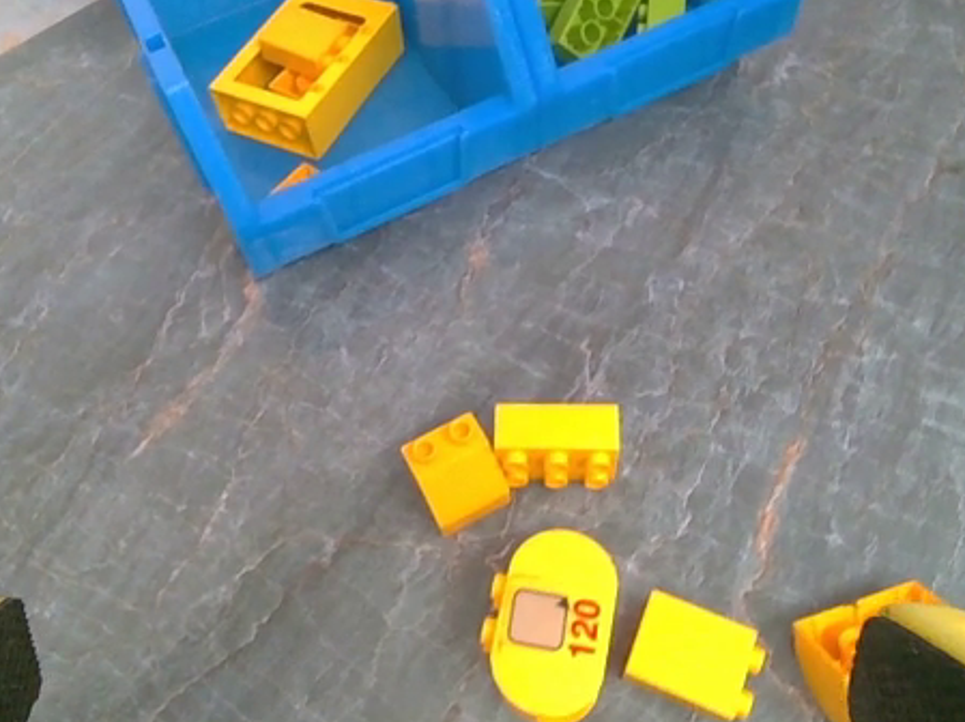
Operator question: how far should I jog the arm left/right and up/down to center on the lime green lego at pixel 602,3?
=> right: 8.4 cm, then up: 3.1 cm
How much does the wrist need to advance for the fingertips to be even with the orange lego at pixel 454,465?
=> ~20.3 cm
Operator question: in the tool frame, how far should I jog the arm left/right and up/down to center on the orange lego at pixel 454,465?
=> right: 0.4 cm, then down: 11.9 cm
